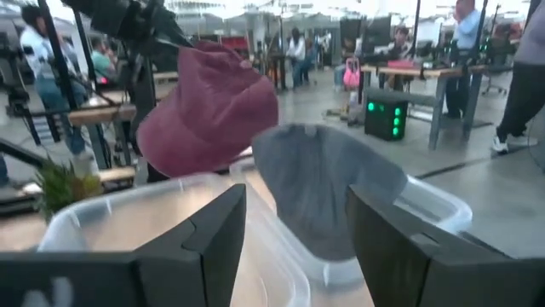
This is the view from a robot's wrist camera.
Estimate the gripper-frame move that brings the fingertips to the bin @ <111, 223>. 20.9 centimeters left, 14.3 centimeters down and 19.1 centimeters forward
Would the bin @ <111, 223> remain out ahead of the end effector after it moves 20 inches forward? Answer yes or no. no
